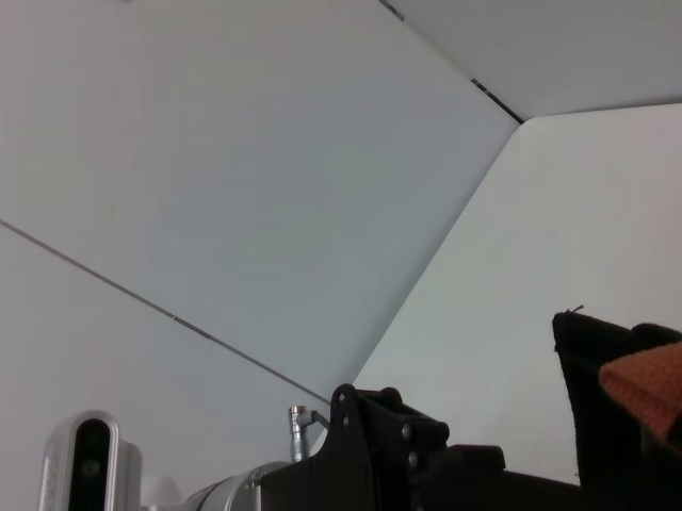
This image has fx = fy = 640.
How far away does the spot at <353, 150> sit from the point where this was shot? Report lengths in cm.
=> 70.3 centimetres.
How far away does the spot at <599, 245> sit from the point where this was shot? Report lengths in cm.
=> 53.2 centimetres.
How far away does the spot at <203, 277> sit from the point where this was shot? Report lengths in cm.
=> 66.9 centimetres.
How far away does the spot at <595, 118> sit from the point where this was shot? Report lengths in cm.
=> 63.9 centimetres.
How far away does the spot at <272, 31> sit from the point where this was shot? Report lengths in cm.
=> 65.2 centimetres.
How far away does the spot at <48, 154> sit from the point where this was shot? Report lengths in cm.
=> 60.2 centimetres.
